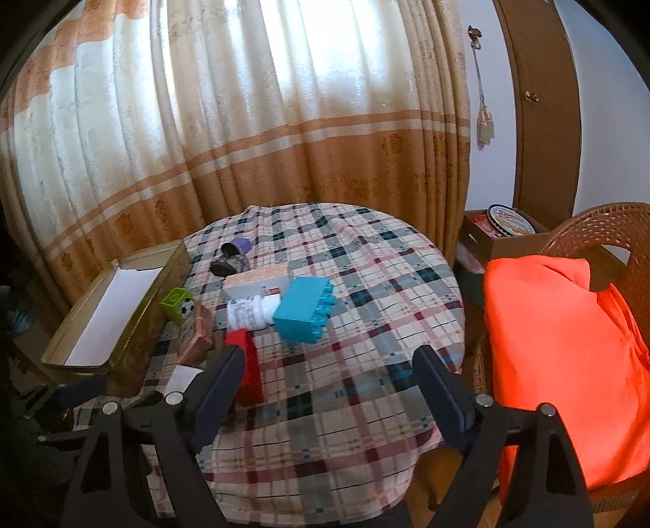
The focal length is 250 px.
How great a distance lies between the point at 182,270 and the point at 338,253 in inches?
10.05

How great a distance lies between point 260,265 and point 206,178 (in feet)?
1.51

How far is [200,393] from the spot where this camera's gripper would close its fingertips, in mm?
73

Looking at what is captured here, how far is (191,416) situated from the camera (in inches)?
2.43

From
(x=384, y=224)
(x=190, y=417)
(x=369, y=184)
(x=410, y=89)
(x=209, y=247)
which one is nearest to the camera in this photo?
(x=190, y=417)

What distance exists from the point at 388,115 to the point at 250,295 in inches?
29.98

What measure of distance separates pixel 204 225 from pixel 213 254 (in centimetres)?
34.4

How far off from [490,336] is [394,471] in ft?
1.07

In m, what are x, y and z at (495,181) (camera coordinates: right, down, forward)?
(0.818, -0.480, 0.947)

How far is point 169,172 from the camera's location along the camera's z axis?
0.61 m

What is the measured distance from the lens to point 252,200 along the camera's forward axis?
0.68m

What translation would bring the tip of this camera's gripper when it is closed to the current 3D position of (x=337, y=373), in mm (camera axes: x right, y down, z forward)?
(7, 38, 62)

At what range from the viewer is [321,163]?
0.67 m

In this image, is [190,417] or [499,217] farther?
[499,217]

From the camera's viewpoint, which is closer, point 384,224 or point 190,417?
point 190,417

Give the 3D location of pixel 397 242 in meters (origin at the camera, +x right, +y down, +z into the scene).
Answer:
(0.097, -0.052, 0.336)

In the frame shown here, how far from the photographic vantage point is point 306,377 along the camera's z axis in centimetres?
19.7

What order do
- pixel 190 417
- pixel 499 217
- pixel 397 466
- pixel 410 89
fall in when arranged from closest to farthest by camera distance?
pixel 190 417 < pixel 397 466 < pixel 410 89 < pixel 499 217

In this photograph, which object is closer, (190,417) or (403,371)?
(190,417)

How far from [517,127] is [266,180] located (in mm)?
1229

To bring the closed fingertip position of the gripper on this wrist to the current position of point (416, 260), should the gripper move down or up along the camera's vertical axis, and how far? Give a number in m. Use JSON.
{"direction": "up", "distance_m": 0.060}

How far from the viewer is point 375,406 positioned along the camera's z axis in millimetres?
159

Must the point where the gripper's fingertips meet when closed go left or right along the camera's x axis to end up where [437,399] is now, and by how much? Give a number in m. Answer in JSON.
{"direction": "right", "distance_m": 0.040}

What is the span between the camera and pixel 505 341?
1.010 ft

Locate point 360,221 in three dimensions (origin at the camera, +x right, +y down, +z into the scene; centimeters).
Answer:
(5.4, -9.7, 40.8)

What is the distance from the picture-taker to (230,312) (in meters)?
0.24

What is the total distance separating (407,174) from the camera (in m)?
0.78
